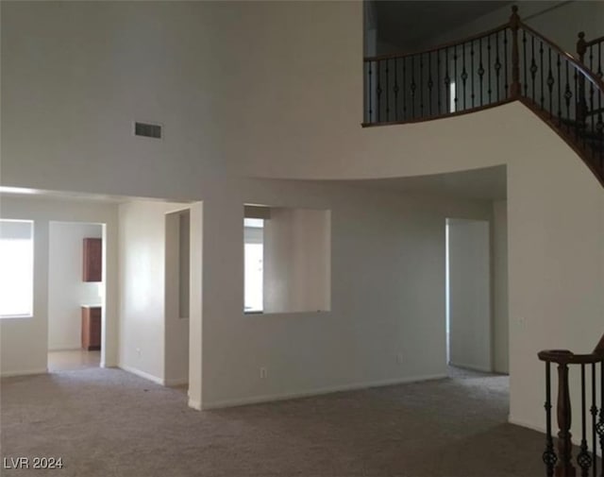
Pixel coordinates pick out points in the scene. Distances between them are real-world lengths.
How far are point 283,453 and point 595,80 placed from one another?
3.91m

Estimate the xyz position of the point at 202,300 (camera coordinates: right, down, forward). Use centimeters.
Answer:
(-105, 66, 593)

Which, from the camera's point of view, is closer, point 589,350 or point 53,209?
point 589,350

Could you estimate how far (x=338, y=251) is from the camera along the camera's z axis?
270 inches

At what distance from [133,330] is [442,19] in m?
6.54

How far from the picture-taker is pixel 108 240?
8570 mm

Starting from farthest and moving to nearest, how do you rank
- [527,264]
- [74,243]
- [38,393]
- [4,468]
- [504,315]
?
[74,243] → [504,315] → [38,393] → [527,264] → [4,468]

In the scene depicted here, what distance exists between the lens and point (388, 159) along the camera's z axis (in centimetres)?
618

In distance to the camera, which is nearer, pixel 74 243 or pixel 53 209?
pixel 53 209

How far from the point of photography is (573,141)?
475 cm

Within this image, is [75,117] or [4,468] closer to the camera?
[4,468]

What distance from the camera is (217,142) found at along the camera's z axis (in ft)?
20.0

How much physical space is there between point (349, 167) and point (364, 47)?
1.43m

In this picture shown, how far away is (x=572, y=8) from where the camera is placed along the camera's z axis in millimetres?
7449

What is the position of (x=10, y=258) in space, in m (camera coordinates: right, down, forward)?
(-4.73, 0.32, 9.12)

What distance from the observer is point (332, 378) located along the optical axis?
22.2 feet

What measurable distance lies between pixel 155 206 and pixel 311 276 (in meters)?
2.31

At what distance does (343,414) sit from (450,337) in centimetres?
373

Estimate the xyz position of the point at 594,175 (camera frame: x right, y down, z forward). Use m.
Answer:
(2.41, -0.52, 4.62)

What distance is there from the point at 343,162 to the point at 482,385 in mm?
3344

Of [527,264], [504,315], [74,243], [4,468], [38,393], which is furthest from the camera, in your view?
[74,243]

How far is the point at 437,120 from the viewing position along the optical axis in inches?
229

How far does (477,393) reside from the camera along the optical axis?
6680mm
